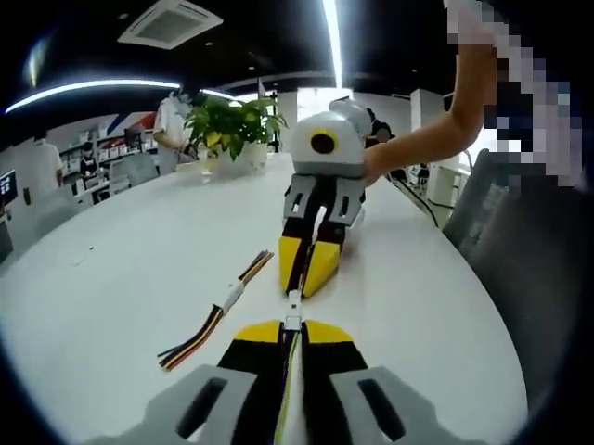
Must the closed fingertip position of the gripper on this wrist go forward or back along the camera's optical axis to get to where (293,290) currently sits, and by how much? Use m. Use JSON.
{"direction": "forward", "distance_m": 0.032}

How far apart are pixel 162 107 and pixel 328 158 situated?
5.059ft

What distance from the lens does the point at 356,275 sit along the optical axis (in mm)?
182

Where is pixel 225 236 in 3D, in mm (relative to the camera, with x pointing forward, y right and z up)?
(256, -96, -8)

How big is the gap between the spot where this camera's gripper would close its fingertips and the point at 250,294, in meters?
0.052

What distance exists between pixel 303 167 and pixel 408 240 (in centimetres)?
17.3

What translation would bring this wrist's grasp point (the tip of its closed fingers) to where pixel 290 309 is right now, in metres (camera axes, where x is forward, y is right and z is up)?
(0.011, -0.001, -0.006)

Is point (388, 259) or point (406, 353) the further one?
point (388, 259)

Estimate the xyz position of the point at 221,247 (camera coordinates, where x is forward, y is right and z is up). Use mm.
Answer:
(230, -92, -21)

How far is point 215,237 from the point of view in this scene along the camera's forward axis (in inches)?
10.02

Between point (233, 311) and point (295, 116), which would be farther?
point (295, 116)

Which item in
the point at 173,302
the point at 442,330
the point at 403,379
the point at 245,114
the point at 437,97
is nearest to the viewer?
the point at 403,379

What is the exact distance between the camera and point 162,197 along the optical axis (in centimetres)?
47.0

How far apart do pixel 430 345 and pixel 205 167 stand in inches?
30.11

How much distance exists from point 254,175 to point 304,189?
20.28 inches

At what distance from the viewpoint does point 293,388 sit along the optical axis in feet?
0.284

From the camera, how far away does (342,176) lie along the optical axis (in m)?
0.201

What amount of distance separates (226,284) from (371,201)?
13.25 inches

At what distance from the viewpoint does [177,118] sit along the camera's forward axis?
1.059m

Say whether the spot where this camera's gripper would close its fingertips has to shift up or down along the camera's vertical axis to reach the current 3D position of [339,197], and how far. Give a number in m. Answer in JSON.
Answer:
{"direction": "up", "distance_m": 0.083}

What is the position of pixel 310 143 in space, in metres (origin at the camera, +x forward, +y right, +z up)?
(0.175, 0.014, 0.084)

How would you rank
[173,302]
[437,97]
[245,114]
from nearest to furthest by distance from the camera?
[173,302], [245,114], [437,97]

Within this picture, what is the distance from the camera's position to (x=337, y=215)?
0.178 meters

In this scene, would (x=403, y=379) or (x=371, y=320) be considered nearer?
(x=403, y=379)

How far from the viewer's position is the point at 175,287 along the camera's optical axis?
0.527 feet

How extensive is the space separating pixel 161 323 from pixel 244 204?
28.8 cm

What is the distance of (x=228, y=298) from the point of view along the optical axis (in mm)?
145
